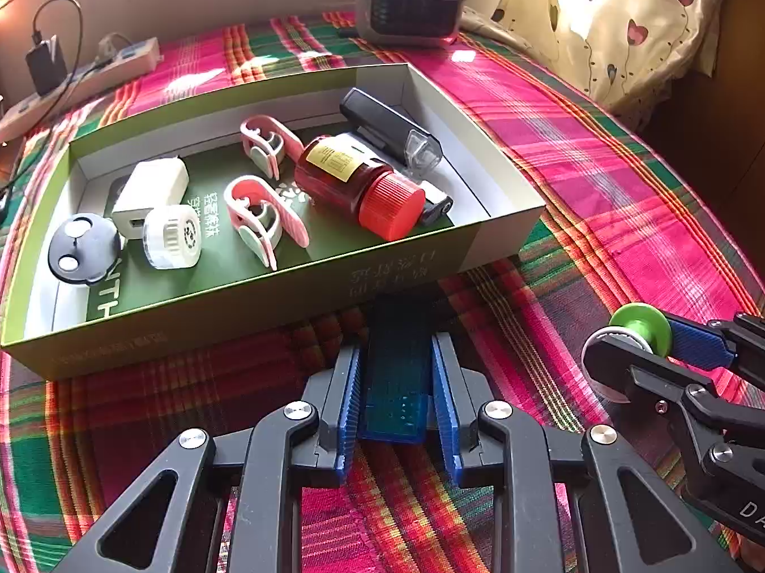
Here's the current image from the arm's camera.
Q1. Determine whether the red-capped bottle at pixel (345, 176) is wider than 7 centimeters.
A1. No

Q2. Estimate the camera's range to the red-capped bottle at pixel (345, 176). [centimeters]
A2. 14.3 centimeters

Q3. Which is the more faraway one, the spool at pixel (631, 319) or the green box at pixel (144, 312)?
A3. The spool

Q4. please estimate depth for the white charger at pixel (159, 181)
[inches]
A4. 5.6 inches

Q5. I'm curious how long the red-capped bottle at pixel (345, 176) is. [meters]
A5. 0.060 meters

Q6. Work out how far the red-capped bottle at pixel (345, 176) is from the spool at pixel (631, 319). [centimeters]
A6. 14.0 centimeters

